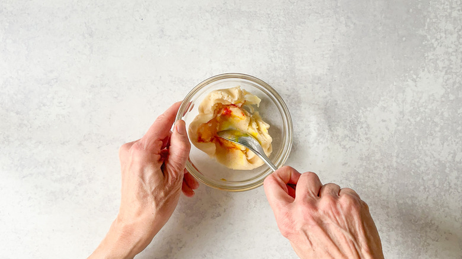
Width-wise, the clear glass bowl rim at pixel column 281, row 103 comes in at 12.0 centimeters.
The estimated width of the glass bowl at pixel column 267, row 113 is 12.2 centimeters.
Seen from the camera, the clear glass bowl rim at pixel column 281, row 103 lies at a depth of 46.9 centimeters.
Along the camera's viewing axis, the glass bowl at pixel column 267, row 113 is 48.4 centimeters out.
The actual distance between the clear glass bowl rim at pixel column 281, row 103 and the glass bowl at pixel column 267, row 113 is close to 2.2 centimeters.
